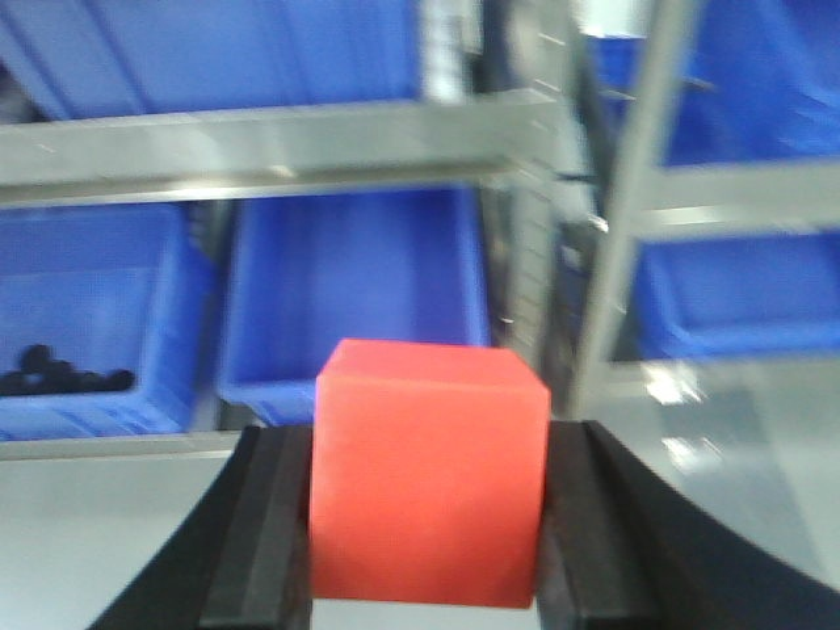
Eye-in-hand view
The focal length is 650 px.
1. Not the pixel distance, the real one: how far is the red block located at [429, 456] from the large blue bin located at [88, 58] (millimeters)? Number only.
545
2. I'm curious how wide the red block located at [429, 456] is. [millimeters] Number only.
34
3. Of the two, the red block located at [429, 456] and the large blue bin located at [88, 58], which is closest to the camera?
red block
